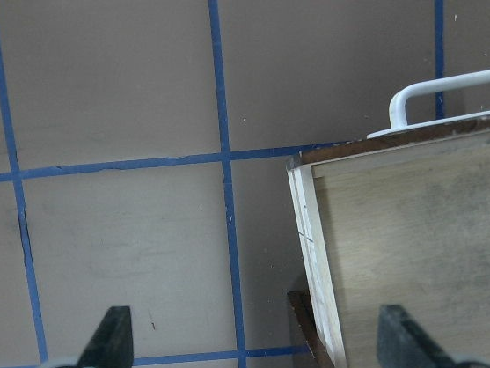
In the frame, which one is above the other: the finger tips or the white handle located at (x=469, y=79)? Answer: the white handle located at (x=469, y=79)
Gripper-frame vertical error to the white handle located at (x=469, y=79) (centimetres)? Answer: 10.3 centimetres up
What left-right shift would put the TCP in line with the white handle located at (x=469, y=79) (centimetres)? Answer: 16.8 centimetres right
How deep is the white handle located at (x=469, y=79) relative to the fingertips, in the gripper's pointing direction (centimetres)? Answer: 17.7 centimetres
